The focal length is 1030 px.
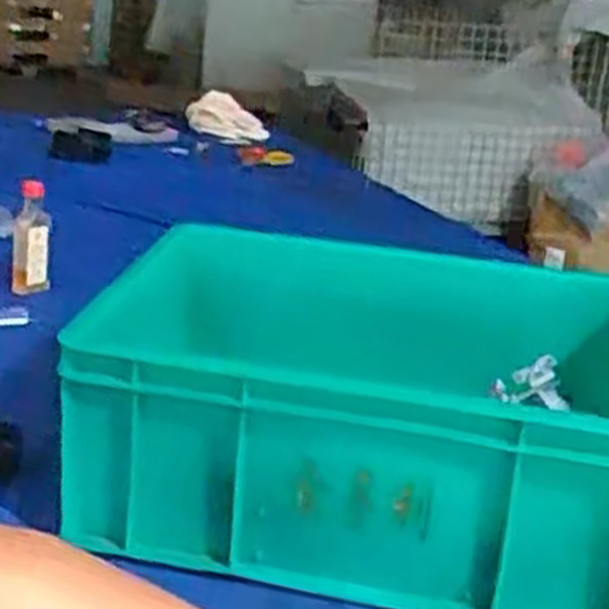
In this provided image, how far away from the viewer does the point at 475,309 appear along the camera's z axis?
0.85 metres

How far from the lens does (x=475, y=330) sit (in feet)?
2.81

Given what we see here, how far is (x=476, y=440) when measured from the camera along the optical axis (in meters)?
0.60

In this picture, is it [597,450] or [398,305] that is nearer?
[597,450]

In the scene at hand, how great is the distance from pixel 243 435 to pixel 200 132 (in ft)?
4.59

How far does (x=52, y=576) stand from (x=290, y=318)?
56.1cm

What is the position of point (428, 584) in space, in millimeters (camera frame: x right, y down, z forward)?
(74, 167, 640)

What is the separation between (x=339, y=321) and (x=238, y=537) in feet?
0.89

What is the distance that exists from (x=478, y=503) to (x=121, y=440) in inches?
9.37

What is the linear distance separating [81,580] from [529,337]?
1.886 feet

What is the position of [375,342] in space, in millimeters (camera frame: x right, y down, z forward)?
(59, 31, 874)

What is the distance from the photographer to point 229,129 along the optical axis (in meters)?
1.95

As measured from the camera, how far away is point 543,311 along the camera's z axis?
2.769 ft

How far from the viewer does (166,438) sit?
0.62 meters

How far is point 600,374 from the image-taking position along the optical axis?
79.2 centimetres

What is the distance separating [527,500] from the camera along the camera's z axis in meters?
0.61

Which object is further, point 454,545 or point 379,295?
point 379,295

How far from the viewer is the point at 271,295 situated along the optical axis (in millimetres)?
870

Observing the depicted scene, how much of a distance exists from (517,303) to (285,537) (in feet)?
1.02

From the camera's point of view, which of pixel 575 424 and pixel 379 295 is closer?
pixel 575 424

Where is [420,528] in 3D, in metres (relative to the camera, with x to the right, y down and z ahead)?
(0.068, 0.132, 0.631)
